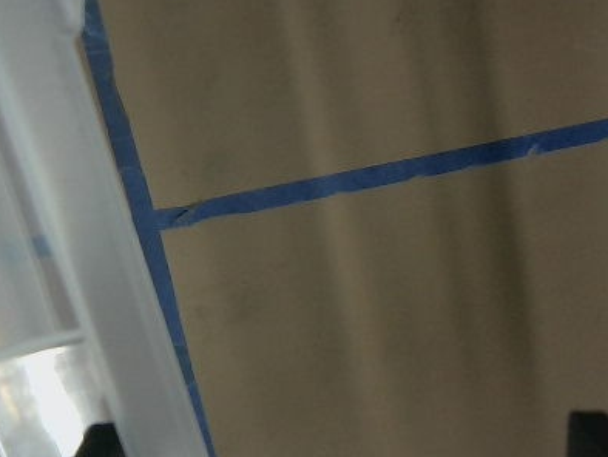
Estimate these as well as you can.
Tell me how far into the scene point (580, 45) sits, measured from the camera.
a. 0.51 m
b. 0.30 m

b.

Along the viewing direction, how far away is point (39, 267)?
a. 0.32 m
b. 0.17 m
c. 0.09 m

a.

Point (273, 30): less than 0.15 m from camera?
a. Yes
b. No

b.

